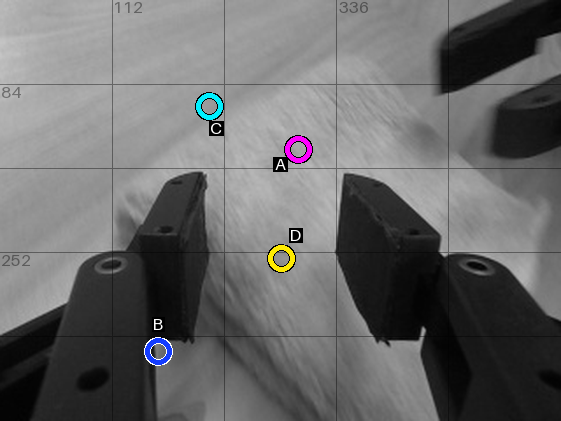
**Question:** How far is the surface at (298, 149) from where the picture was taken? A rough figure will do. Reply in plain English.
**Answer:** Close to 16 centimetres.

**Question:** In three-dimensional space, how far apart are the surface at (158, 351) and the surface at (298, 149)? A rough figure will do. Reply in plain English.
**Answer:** I'd say 9 centimetres.

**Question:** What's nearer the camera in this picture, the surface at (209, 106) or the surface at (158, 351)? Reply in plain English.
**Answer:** The closer one is the surface at (158, 351).

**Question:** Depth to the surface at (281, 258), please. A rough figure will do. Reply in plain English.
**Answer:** 12 centimetres or so.

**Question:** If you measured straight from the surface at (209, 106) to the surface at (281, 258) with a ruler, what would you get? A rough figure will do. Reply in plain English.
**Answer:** approx 9 centimetres

